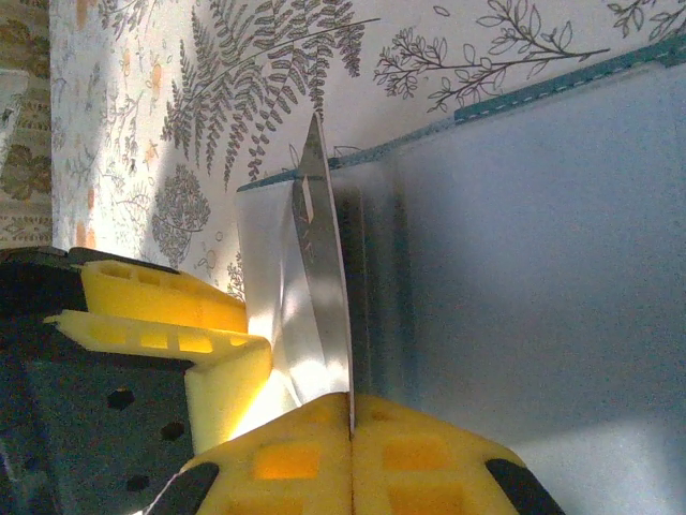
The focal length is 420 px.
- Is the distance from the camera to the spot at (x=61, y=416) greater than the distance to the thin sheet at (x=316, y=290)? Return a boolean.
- False
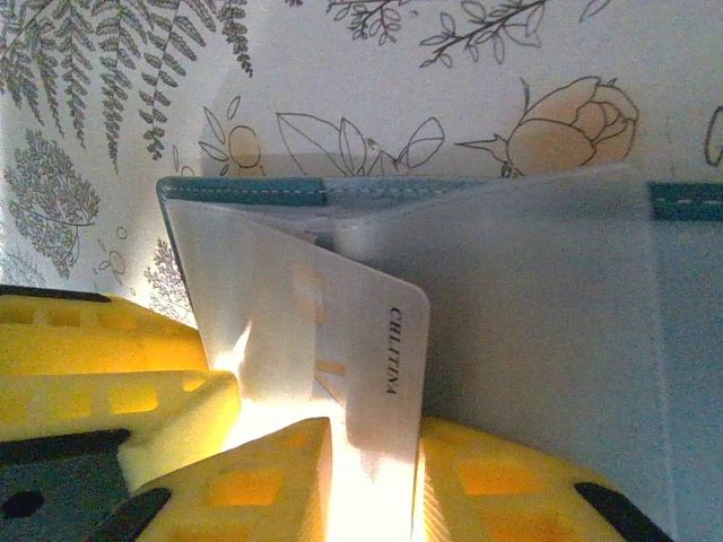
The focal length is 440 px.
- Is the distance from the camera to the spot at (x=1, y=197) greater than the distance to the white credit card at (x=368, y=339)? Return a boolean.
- True
